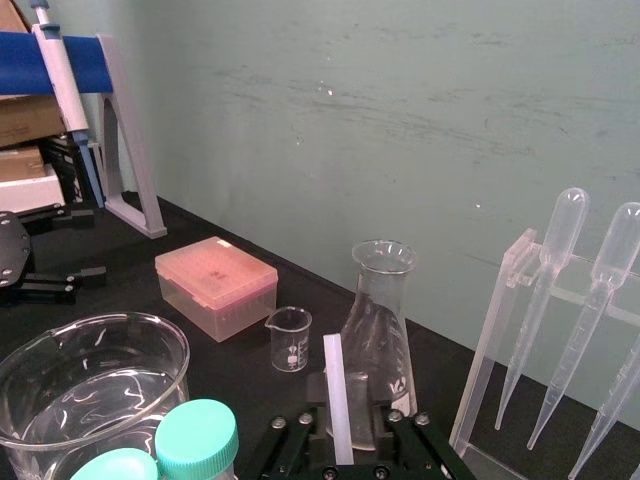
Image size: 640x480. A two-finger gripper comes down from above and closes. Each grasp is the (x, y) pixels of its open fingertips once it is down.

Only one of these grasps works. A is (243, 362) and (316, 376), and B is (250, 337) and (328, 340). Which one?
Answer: B

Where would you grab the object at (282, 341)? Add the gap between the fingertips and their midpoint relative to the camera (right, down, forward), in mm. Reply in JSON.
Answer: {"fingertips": [[255, 343], [321, 342]], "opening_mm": 62, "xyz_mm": [-34, 93, 377]}

